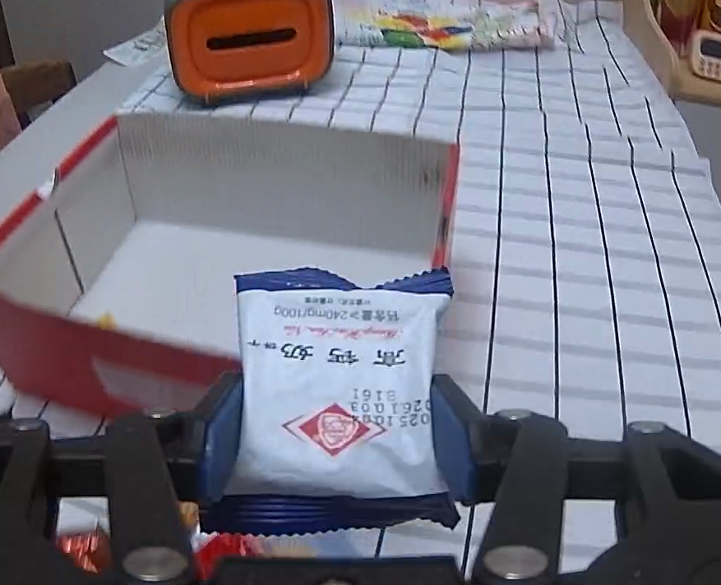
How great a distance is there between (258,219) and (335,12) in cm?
49.5

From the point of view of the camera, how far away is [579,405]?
0.385 metres

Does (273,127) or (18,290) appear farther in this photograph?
(273,127)

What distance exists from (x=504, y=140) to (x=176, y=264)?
0.363m

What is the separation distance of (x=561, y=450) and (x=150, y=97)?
28.70 inches

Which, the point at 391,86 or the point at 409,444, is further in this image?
the point at 391,86

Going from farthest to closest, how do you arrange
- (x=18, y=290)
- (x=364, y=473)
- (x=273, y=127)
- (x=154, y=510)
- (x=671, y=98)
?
(x=671, y=98) → (x=273, y=127) → (x=18, y=290) → (x=364, y=473) → (x=154, y=510)

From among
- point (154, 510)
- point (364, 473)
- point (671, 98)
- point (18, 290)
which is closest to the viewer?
point (154, 510)

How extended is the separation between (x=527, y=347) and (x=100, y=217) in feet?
1.135

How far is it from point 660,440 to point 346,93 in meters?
0.684

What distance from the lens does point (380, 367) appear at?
0.137 metres

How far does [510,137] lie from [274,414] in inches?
22.24

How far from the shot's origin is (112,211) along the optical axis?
1.582 feet

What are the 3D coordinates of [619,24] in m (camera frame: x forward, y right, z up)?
(0.878, 0.434, 0.435)

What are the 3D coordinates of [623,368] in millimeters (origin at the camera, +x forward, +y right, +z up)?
(406, 187, -56)

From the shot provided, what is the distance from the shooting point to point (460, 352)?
1.382ft

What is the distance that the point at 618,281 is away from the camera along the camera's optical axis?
18.53 inches

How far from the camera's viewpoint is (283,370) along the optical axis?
0.453ft

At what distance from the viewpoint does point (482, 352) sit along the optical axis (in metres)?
0.422

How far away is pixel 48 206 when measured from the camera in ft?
1.280

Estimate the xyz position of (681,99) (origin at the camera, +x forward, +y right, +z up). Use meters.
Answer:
(0.698, 0.427, 0.246)

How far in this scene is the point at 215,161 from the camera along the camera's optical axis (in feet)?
1.543

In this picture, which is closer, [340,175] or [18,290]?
[18,290]
